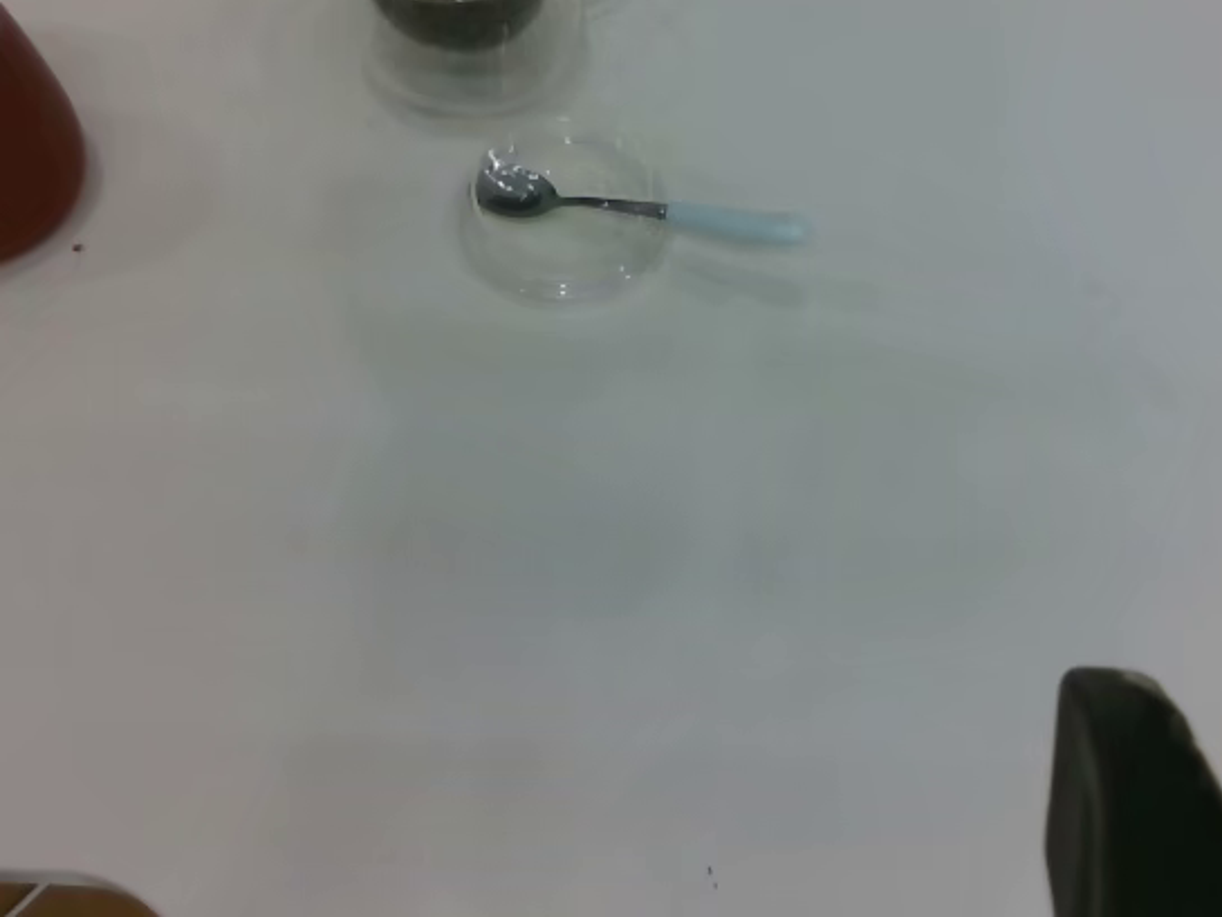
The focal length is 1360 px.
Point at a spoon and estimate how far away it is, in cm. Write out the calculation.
Pixel: (510, 189)
Opposite edges: (474, 182), (800, 244)
Span in the image = sqrt((800 - 474)**2 + (244 - 182)**2) = 332 px
Real span ~ 13.7 cm
Depth = focal length * real span / span in the image = 1360 * 13.7 / 332 = 56.1 cm
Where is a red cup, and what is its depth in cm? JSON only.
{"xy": [41, 144], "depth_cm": 51.9}
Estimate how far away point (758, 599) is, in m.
0.483
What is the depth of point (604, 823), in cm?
44.3
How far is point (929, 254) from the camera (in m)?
0.562
